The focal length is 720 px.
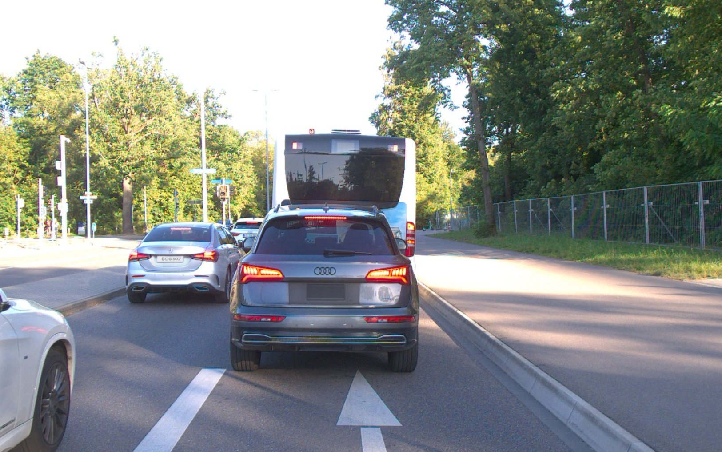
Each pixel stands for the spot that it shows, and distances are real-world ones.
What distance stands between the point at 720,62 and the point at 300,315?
704 inches

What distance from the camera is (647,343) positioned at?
7628 millimetres

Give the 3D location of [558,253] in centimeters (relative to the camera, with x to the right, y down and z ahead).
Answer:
(621, 82, 2269)

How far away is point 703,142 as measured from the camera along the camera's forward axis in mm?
19916

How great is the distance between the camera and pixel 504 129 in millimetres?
47452

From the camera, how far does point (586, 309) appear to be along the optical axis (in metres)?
10.4

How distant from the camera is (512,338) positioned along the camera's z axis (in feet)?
26.8

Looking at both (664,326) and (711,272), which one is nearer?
(664,326)

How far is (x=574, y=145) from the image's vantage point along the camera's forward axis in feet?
110

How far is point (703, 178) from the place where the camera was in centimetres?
2318

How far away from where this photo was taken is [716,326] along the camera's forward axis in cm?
852

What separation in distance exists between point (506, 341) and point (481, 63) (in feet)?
104

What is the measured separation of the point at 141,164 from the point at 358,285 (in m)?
65.0

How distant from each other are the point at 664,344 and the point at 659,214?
17.2m

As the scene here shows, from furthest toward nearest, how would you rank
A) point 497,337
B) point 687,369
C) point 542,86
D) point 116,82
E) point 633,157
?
point 116,82 > point 542,86 > point 633,157 > point 497,337 > point 687,369

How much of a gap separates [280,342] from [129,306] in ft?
22.3

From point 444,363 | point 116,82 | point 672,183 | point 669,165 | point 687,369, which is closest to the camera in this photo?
point 687,369

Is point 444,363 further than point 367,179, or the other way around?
point 367,179

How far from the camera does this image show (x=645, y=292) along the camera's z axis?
40.2 ft

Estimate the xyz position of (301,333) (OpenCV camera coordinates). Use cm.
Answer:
(-54, 93, 646)

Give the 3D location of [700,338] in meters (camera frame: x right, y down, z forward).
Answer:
(3.66, 1.16, 7.81)

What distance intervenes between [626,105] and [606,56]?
2.16 m

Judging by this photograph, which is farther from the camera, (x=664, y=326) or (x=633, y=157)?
(x=633, y=157)
